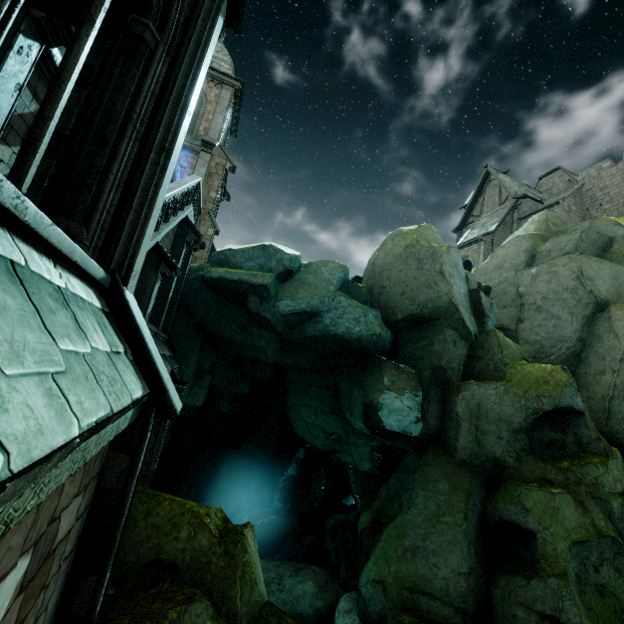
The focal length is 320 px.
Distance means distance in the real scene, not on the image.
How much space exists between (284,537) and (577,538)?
65.8ft

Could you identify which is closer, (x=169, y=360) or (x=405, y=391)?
(x=169, y=360)

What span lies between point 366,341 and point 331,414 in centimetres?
561

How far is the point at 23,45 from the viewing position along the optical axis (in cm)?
569

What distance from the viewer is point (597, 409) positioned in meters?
12.3

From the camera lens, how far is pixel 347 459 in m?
16.0

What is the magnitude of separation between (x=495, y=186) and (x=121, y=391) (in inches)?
1576

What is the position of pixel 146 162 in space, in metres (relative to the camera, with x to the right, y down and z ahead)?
(-2.12, -1.91, 4.07)

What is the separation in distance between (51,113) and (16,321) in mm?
1900

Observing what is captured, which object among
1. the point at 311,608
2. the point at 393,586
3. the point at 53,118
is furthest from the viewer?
the point at 311,608

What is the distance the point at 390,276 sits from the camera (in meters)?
13.7

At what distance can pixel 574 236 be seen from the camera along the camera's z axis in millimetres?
15519

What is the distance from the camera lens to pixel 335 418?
16702 millimetres

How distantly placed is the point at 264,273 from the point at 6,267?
12.4 metres

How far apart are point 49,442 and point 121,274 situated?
3111 millimetres

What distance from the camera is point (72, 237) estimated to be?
3.00 m

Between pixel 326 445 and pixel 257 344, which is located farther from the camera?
pixel 326 445

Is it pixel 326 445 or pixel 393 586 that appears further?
pixel 326 445

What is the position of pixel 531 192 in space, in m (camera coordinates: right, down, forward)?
(23.74, -12.90, 34.35)

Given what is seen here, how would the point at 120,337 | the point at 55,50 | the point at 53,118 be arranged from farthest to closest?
the point at 55,50
the point at 120,337
the point at 53,118

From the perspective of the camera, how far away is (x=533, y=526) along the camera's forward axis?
9096 millimetres

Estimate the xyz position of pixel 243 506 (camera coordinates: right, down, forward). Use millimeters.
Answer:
(-5360, 15130, 24911)

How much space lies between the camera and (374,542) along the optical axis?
11577 mm
